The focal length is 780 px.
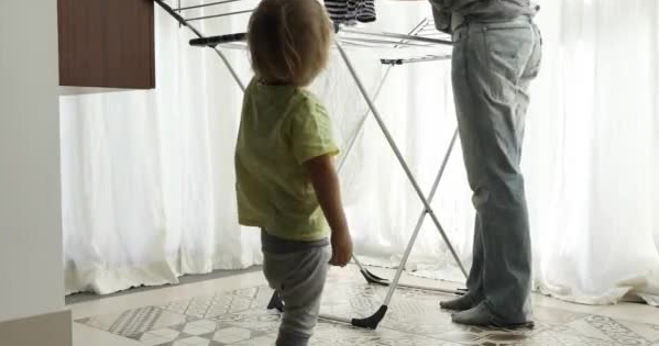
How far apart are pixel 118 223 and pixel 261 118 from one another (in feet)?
4.58

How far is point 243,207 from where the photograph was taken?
52.4 inches

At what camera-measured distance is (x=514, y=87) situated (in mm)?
1901

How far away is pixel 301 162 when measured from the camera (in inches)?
48.2

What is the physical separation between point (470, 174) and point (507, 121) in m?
0.16

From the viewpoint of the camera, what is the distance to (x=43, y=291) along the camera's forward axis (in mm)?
1499

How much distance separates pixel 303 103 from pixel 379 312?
82 cm

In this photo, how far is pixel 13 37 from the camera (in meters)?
1.44

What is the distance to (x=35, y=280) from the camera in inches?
58.6

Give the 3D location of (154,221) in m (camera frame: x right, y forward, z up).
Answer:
(-0.59, 2.60, -0.16)

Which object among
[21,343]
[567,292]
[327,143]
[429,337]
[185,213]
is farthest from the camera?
[185,213]

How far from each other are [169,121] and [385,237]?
98 cm

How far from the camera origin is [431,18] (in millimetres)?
2546

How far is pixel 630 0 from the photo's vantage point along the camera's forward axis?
2.28 m

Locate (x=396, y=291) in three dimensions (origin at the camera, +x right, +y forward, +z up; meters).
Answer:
(0.21, 2.39, -0.36)

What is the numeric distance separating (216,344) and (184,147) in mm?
1120

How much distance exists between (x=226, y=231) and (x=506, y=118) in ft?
4.34

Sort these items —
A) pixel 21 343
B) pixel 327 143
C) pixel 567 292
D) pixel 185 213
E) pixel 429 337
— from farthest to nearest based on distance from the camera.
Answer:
1. pixel 185 213
2. pixel 567 292
3. pixel 429 337
4. pixel 21 343
5. pixel 327 143

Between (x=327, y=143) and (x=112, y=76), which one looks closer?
(x=327, y=143)

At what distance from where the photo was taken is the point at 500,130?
186cm

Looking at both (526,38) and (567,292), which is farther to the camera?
(567,292)

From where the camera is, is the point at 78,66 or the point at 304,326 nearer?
the point at 304,326

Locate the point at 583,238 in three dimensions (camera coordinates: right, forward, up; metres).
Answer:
(0.77, 2.37, -0.20)
